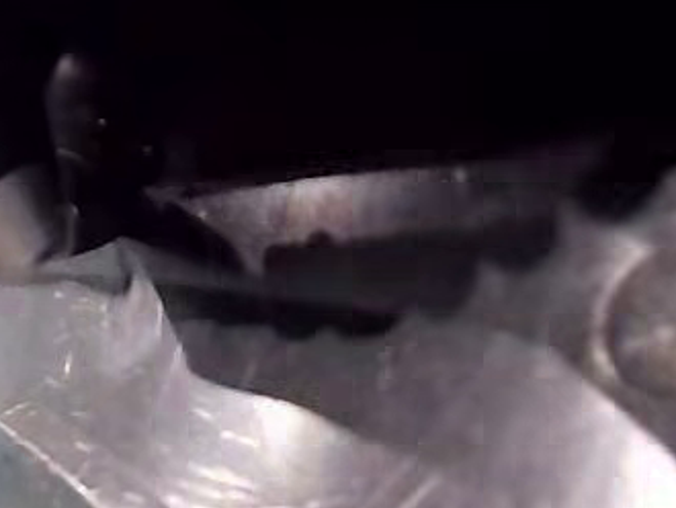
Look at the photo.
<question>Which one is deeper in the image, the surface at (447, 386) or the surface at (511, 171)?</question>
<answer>The surface at (447, 386)</answer>
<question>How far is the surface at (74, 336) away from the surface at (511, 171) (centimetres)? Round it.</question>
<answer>Roughly 7 cm</answer>
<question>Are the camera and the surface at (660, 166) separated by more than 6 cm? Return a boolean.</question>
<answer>True</answer>
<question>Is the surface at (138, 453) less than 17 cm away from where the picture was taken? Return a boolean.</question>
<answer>True</answer>
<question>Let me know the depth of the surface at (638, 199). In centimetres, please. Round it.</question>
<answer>Roughly 9 cm</answer>
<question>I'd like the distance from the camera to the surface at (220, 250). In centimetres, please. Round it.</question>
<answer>Roughly 11 cm</answer>
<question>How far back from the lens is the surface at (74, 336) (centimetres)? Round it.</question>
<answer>Roughly 10 cm</answer>
